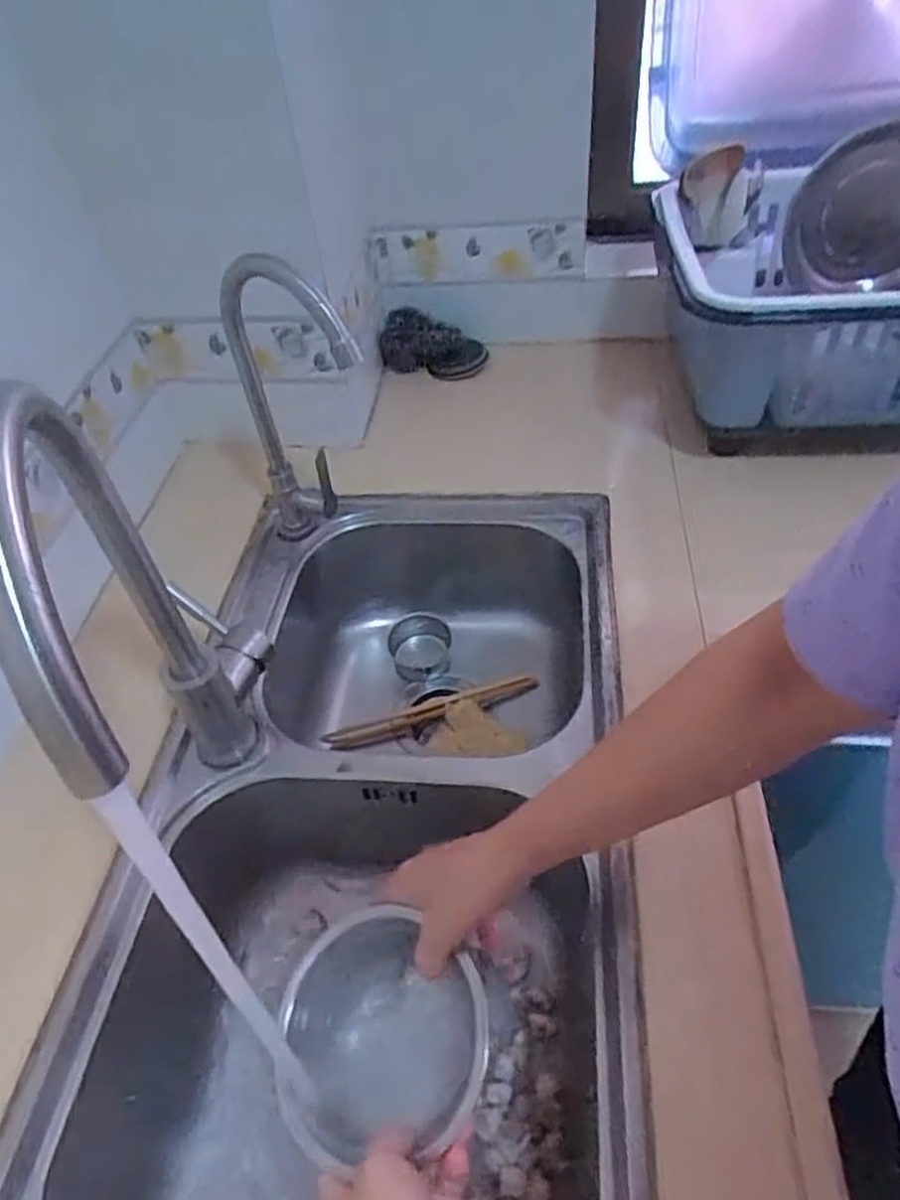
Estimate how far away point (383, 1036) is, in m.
0.461
